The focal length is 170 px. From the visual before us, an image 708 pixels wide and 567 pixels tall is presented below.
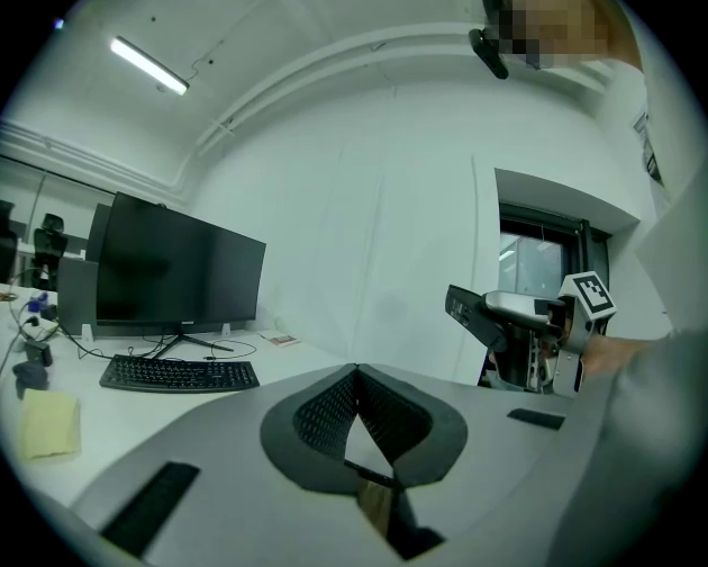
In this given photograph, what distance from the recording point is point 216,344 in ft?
1.828

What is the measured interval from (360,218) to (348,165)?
0.411 m

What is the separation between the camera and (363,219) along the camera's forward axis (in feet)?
2.765

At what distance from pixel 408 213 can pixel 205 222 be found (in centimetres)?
84.2

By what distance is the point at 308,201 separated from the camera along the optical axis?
3.317ft

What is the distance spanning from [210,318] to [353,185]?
96.0 centimetres

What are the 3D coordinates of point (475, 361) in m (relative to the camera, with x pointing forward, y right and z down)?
(0.561, 0.489, 0.315)

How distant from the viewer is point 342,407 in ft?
0.275

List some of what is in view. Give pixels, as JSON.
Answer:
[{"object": "keyboard", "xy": [179, 375]}]

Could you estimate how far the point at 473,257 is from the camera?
2.042ft

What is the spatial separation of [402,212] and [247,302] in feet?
2.724

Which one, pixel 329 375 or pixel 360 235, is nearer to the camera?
pixel 329 375

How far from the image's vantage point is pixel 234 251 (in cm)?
58.8

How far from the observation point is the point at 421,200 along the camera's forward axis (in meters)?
0.737

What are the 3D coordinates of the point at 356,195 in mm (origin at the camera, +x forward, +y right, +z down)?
(880, 15, -492)

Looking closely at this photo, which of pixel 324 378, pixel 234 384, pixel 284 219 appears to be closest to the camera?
pixel 324 378

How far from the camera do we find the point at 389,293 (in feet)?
2.448

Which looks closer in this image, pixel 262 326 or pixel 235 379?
pixel 235 379
